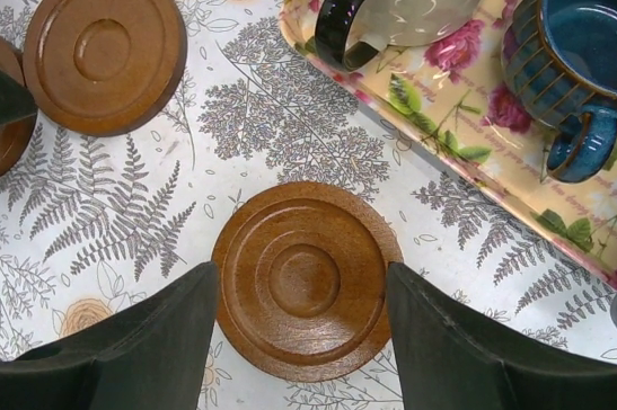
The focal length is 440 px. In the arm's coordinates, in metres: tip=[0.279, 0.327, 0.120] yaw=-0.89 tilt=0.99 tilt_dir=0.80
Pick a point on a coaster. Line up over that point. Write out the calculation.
Coaster: pixel (302, 256)
Where the gripper would land: (335, 269)
Offset right in the picture ≈ -0.019 m
Offset up in the picture ≈ 0.007 m
Picture right, in the arm's axes = (cos(yaw), sin(yaw)) = (cos(-0.89), sin(-0.89)) = (0.629, -0.777)
Picture up, in the arm's axes = (-sin(yaw), cos(yaw)) = (0.777, 0.629)
Move = offset right × picture right + offset up × picture up = -0.019 × (0.629, -0.777) + 0.007 × (0.777, 0.629) = (-0.007, 0.019) m
Target = tip + move = (0.279, 0.327) + (-0.007, 0.019) = (0.272, 0.346) m
Distance to move = √((-0.007)² + 0.019²) = 0.02025 m
Lined up already (within 0.02 m)? 0.02025 ≥ 0.02, so no
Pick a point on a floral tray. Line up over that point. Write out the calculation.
Floral tray: pixel (441, 92)
Where the gripper would land: (335, 269)
Offset right in the picture ≈ 0.059 m
Offset up in the picture ≈ 0.097 m
Picture right, in the arm's axes = (cos(yaw), sin(yaw)) = (cos(-0.89), sin(-0.89)) = (0.629, -0.777)
Picture up, in the arm's axes = (-sin(yaw), cos(yaw)) = (0.777, 0.629)
Move = offset right × picture right + offset up × picture up = 0.059 × (0.629, -0.777) + 0.097 × (0.777, 0.629) = (0.112, 0.015) m
Target = tip + move = (0.279, 0.327) + (0.112, 0.015) = (0.391, 0.342) m
Distance to move = √(0.112² + 0.015²) = 0.113 m
Lined up already (within 0.02 m)? 0.113 ≥ 0.02, so no
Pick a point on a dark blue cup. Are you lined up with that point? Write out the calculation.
Dark blue cup: pixel (583, 43)
Where the gripper would land: (335, 269)
Offset right in the picture ≈ 0.129 m
Offset up in the picture ≈ 0.115 m
Picture right, in the arm's axes = (cos(yaw), sin(yaw)) = (cos(-0.89), sin(-0.89)) = (0.629, -0.777)
Picture up, in the arm's axes = (-sin(yaw), cos(yaw)) = (0.777, 0.629)
Move = offset right × picture right + offset up × picture up = 0.129 × (0.629, -0.777) + 0.115 × (0.777, 0.629) = (0.170, -0.028) m
Target = tip + move = (0.279, 0.327) + (0.170, -0.028) = (0.449, 0.299) m
Distance to move = √(0.170² + (-0.028)²) = 0.172 m
Lined up (within 0.02 m)? 0.172 ≥ 0.02, so no
